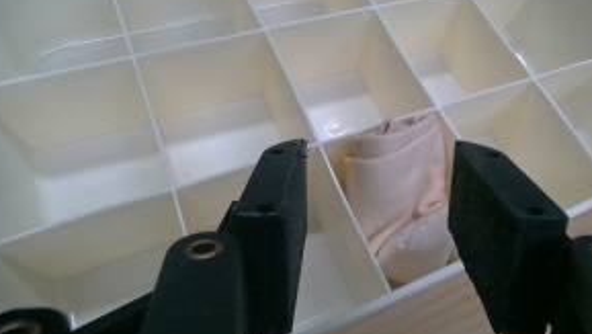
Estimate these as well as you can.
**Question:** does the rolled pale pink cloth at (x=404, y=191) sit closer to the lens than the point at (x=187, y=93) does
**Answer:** yes

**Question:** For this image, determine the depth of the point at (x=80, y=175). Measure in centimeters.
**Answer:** 21.4cm

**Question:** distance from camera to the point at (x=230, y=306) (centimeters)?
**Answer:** 5.9cm

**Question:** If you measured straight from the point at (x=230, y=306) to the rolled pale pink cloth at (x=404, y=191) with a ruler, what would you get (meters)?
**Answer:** 0.125m

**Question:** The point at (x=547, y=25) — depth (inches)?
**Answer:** 9.7in

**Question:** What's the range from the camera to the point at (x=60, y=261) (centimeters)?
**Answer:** 17.9cm

